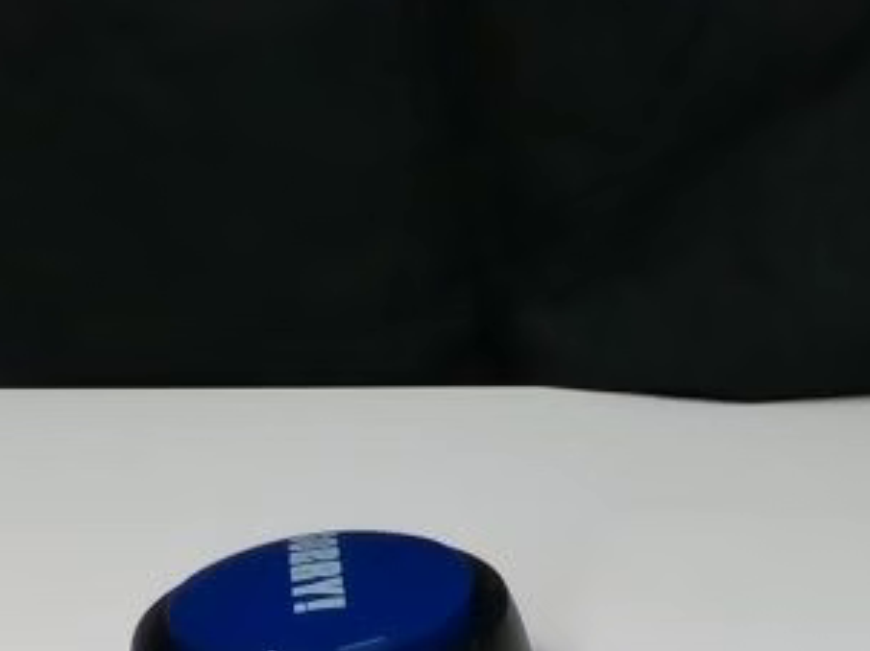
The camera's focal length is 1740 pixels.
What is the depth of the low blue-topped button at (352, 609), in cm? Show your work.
Physical size ≈ 6.2 cm
Opposite edges: (167, 619), (470, 603)
Size in pixels = √((470 - 167)² + (619 - 603)²) = 303 px
Depth = focal length × physical size / size in pixels = 1740 × 6.2 / 303 = 35.6 cm
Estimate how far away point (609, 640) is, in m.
0.413
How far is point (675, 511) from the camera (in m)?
0.488
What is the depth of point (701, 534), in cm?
47.1
